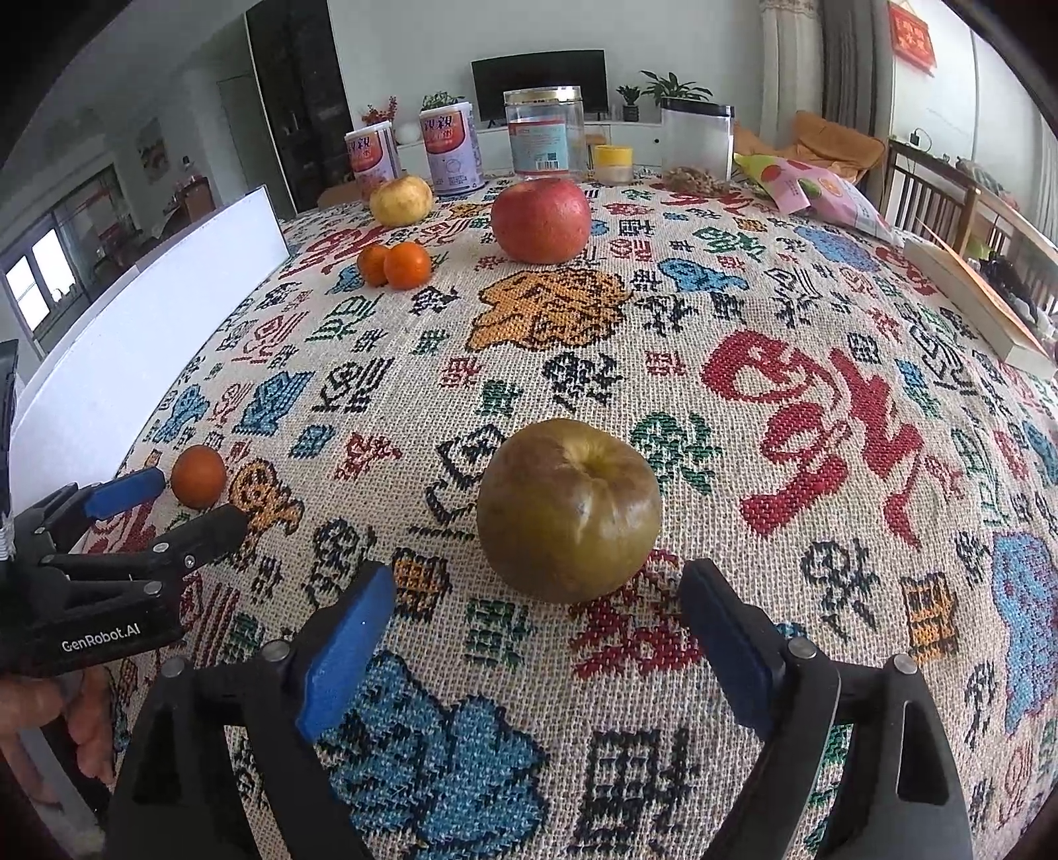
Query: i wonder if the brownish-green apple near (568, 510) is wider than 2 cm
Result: yes
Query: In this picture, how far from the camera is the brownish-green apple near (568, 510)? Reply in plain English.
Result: The distance from the camera to the brownish-green apple near (568, 510) is 88 mm.
